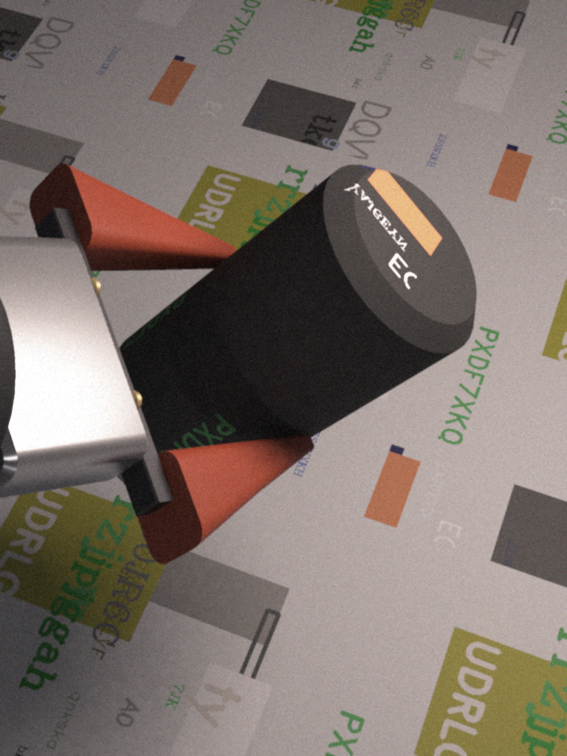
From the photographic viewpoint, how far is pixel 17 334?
26.8 centimetres

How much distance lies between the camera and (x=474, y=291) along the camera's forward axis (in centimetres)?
32.2

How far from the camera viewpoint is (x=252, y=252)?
1.049 ft

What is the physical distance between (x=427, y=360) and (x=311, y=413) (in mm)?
40

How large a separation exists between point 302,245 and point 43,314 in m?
0.073

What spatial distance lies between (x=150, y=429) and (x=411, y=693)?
18.5 centimetres

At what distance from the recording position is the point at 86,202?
30.7 cm

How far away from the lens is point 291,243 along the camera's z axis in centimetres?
30.4

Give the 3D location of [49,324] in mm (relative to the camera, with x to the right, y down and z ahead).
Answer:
(-59, -14, 276)

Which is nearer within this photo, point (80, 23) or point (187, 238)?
point (187, 238)

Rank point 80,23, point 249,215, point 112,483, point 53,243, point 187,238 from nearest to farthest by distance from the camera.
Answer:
point 53,243 < point 187,238 < point 112,483 < point 249,215 < point 80,23

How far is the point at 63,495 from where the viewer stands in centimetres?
50.6

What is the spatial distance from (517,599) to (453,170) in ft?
0.819

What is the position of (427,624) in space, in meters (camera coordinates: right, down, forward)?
(0.062, 0.107, 0.471)

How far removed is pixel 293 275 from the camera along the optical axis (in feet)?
0.992

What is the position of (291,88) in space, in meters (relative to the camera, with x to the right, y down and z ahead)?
(0.005, -0.170, 0.643)

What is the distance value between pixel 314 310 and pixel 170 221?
6.2 centimetres

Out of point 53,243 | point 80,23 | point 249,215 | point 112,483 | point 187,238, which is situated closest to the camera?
point 53,243

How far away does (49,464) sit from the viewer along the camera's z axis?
10.21 inches

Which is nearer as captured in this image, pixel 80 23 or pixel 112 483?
pixel 112 483

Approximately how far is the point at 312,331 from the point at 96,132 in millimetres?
367

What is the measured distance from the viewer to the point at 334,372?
1.015 feet
